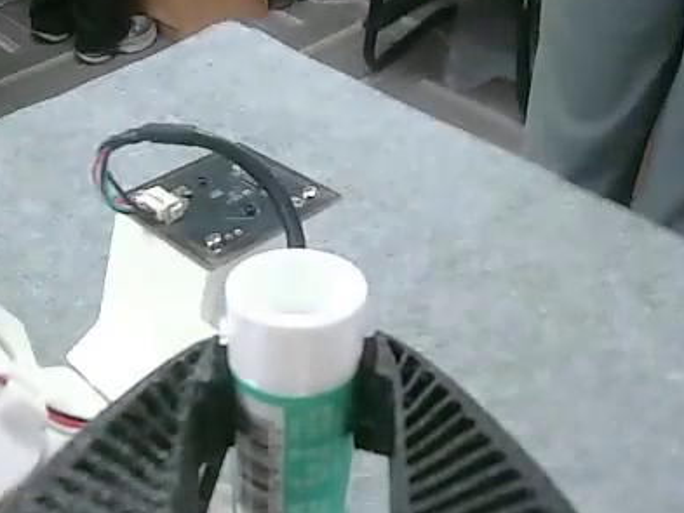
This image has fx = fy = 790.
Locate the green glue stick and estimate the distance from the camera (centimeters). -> (x=288, y=432), 13.0 centimetres
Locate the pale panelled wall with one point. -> not visible
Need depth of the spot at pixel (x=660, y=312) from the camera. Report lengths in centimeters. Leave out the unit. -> 48.9
